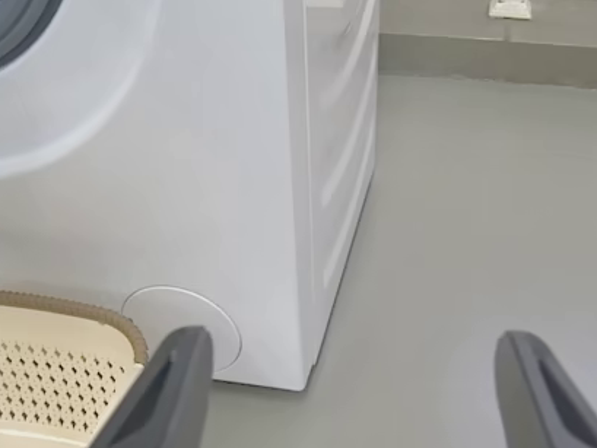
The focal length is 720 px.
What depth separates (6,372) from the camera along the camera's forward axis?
0.62 m

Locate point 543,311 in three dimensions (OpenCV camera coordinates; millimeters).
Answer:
(255, 91, 740)

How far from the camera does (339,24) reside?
57.8cm

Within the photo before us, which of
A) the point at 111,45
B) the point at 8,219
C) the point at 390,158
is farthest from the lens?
the point at 390,158

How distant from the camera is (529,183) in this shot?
95.9cm

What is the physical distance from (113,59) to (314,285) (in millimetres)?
242

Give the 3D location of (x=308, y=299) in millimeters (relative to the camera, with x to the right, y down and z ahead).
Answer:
(9, 63, 595)

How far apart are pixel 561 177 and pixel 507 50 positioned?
1.117 ft

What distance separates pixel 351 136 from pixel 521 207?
1.026ft

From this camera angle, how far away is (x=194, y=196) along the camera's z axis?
526 mm

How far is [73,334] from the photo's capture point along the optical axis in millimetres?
581

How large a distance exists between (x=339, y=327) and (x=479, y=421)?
173 millimetres

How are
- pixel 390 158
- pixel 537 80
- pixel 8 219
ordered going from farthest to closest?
pixel 537 80
pixel 390 158
pixel 8 219

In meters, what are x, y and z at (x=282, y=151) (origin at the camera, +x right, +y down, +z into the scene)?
(-0.011, -0.049, 0.484)

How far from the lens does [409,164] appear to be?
1.01m

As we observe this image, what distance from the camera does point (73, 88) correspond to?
51.4 cm

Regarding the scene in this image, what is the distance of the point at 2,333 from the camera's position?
598 millimetres

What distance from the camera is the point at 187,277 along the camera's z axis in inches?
22.77

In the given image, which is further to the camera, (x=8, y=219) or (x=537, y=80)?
(x=537, y=80)

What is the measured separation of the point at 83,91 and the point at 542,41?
36.09 inches

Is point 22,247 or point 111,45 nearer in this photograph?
point 111,45

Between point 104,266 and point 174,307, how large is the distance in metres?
0.07
